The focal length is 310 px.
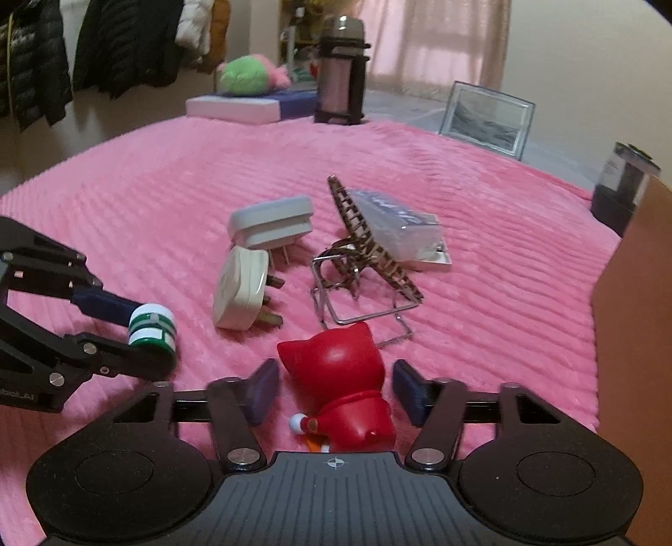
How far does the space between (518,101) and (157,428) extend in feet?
2.80

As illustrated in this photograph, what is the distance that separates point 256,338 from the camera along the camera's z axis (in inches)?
7.34

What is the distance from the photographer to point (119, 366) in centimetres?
12.4

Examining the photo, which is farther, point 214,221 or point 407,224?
point 214,221

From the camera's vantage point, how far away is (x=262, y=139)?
1.780ft

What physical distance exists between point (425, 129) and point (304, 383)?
68.8 cm

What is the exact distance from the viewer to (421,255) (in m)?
0.24

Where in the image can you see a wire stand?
[357,294]

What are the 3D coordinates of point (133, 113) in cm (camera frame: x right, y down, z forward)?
(-101.6, -91.5, 119.9)

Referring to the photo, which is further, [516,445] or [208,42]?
[208,42]

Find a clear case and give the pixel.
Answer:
[395, 219]

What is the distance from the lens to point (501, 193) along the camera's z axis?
381mm

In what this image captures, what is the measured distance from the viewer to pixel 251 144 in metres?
0.52

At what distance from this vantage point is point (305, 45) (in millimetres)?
1803

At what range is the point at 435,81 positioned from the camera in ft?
5.41

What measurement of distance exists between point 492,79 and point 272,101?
1.54 meters

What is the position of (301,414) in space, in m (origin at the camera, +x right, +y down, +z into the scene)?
(-0.013, 0.056, 0.137)

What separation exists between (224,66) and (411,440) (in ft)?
3.22

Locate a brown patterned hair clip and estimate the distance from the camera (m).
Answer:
(370, 240), 0.218 m

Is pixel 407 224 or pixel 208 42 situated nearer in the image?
pixel 407 224
